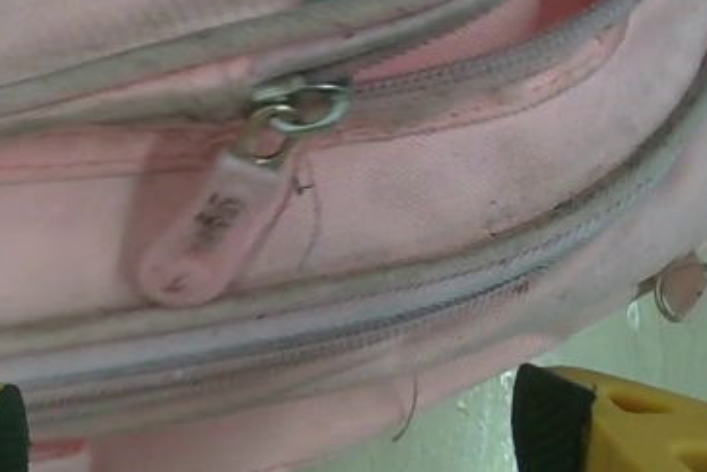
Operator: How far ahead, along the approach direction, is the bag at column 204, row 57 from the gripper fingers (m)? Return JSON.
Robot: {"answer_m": 0.030}
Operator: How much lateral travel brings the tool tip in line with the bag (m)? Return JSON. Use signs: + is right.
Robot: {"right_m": -0.009}
